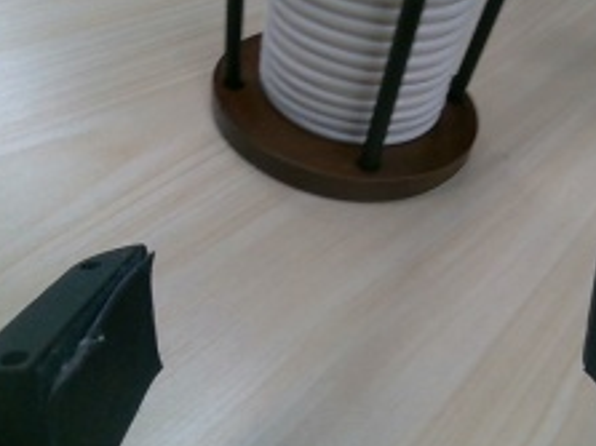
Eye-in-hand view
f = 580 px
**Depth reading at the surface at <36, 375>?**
62 millimeters

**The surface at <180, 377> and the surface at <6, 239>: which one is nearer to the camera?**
the surface at <180, 377>

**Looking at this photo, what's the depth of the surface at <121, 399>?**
83 millimeters

